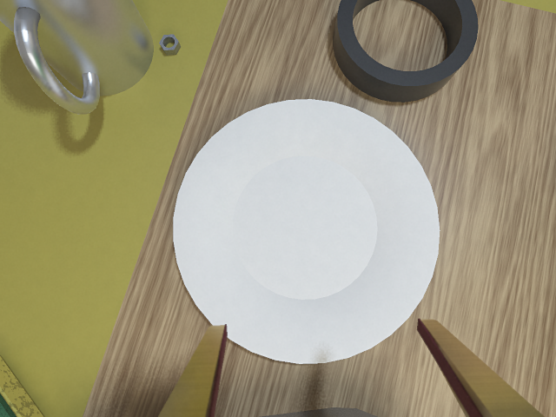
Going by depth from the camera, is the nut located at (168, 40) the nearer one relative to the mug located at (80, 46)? No
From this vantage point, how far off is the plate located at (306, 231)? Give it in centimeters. 25.4
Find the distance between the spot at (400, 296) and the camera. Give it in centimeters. 23.8
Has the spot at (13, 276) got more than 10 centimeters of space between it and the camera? Yes
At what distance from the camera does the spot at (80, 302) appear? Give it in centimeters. 25.3
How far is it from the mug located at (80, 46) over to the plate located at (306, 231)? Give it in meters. 0.181
